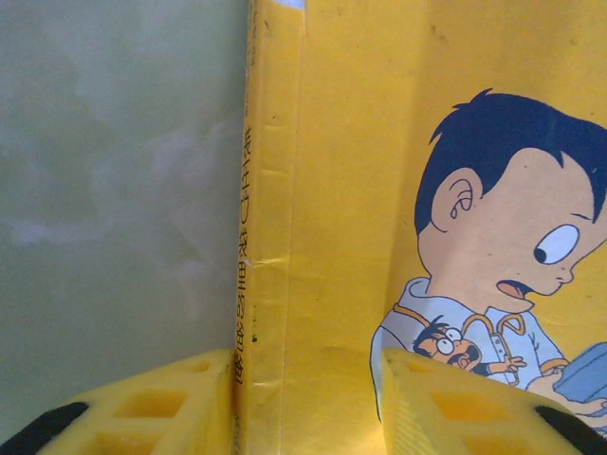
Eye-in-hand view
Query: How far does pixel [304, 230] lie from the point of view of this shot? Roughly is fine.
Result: 8 cm.
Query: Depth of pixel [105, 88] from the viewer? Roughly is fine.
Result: 8 cm.
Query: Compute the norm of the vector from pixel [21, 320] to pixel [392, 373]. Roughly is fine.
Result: 8 cm.
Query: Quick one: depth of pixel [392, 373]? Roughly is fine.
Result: 8 cm.
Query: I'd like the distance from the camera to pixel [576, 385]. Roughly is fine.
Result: 10 cm.
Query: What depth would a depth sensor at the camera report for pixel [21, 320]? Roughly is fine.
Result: 8 cm.
